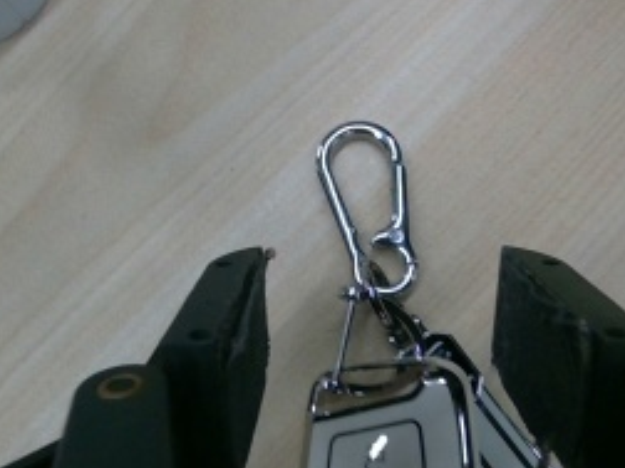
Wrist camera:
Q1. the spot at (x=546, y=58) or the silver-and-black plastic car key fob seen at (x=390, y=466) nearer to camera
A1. The silver-and-black plastic car key fob seen at (x=390, y=466) is closest.

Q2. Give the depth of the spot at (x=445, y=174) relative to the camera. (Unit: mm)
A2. About 136 millimetres from the camera.

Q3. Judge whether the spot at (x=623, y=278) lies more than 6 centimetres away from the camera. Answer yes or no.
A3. Yes

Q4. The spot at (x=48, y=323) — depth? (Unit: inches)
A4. Looks like 5.5 inches.

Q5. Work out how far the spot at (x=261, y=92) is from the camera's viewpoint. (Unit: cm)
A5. The depth is 14.5 centimetres.

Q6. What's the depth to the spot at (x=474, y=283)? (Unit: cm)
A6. 13.1 centimetres or so.

